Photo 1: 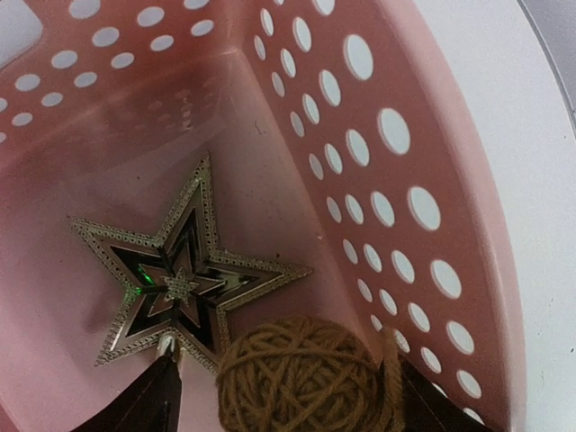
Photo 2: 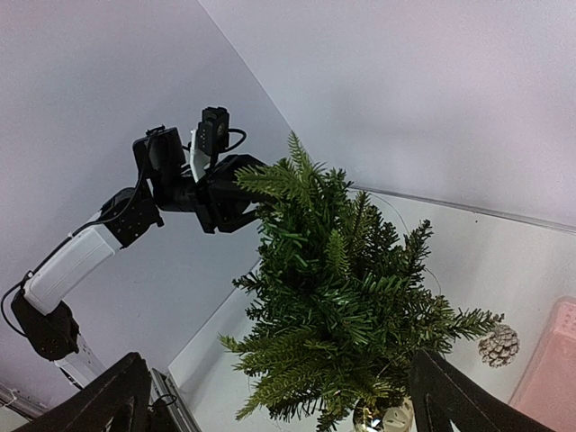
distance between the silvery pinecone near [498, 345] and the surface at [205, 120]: 0.376 m
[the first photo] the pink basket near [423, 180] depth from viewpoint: 0.048 m
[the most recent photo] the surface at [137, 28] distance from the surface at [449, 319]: 0.755 m
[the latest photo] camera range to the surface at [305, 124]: 0.779 m
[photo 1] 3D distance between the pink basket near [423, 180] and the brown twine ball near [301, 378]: 0.060 m
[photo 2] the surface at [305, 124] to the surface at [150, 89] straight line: 0.394 m
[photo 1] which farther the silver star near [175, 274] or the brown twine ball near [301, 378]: the silver star
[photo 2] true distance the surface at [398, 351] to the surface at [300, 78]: 0.608 m
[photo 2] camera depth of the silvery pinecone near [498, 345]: 0.219 m
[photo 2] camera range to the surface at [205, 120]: 0.325 m
